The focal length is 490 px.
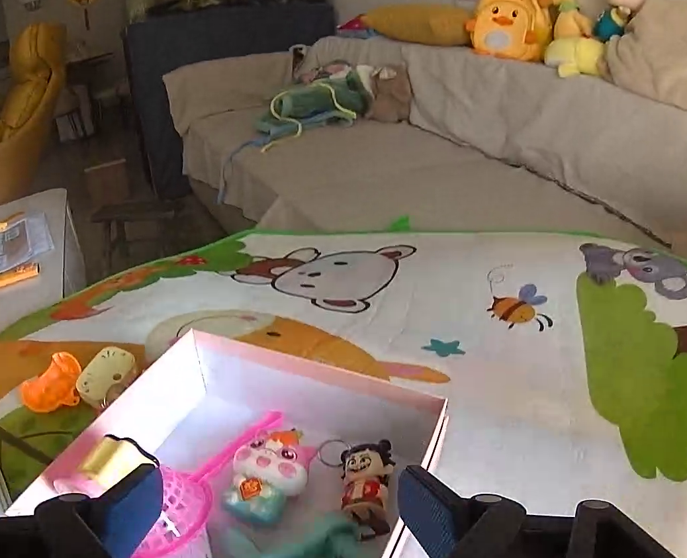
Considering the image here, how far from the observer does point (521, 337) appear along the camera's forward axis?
0.493 meters

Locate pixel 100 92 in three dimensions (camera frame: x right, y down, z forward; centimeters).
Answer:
(-195.0, -164.7, 356.4)

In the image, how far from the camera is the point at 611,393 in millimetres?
393

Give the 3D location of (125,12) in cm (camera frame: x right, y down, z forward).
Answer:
(-98.4, -134.3, 196.5)

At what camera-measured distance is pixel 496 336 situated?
0.507 meters

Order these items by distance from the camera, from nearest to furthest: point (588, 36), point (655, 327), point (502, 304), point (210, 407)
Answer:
1. point (210, 407)
2. point (655, 327)
3. point (502, 304)
4. point (588, 36)

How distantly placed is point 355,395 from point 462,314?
273 millimetres

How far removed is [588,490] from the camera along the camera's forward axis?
0.978ft

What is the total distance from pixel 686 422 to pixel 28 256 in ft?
3.640

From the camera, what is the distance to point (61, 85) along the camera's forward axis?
72.27 inches

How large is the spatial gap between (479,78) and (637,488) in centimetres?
123.2

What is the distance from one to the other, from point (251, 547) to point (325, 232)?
0.655 m

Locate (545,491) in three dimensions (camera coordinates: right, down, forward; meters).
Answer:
(0.145, 0.141, 0.300)

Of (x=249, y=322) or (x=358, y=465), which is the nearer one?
(x=358, y=465)

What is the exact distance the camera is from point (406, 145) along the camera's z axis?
4.362 feet

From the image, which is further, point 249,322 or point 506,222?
point 506,222

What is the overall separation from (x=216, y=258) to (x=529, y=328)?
0.525m

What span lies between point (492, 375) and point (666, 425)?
17.8 centimetres

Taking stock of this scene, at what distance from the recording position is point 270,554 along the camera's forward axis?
25.0 cm

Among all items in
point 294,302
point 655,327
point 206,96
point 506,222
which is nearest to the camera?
point 655,327

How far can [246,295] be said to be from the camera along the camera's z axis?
61.7 cm

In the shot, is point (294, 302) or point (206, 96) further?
point (206, 96)

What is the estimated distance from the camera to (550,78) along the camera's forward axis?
1.058 m
